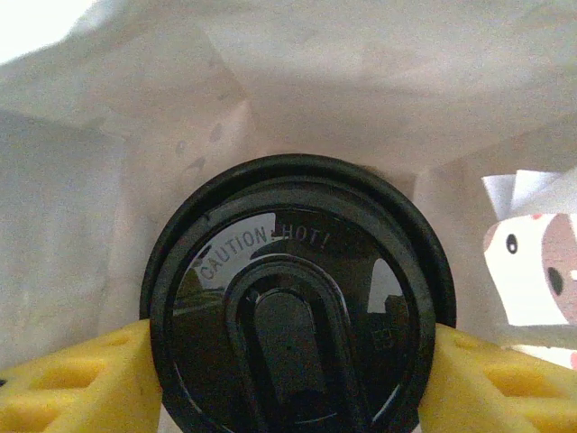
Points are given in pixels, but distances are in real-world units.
Can you measure pixel [151, 386] to pixel [484, 354]? Answer in a sentence.
=> The actual distance between pixel [151, 386] and pixel [484, 354] is close to 7.7 centimeters.
So is pixel [484, 354] further from the camera than 17 centimeters, would you say?
=> no
How far does the camera sit from the takeout coffee at [293, 298]? Answer in a sentence.
=> Measured from the camera, the takeout coffee at [293, 298] is 8.2 centimeters away.
